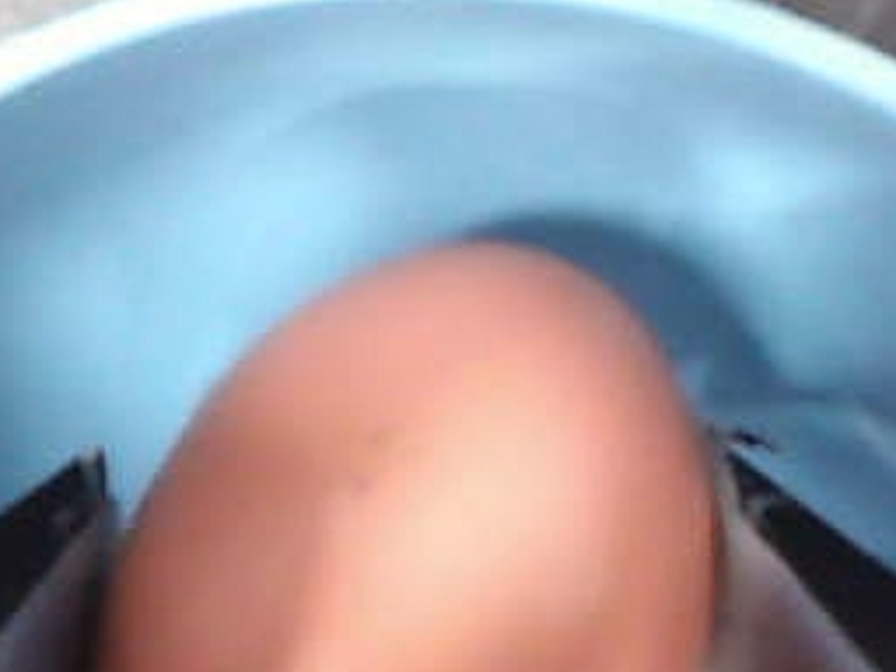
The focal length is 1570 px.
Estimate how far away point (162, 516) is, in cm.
11.1
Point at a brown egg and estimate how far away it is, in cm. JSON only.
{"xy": [414, 593], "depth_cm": 9.9}
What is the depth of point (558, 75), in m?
0.10
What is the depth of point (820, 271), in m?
0.12
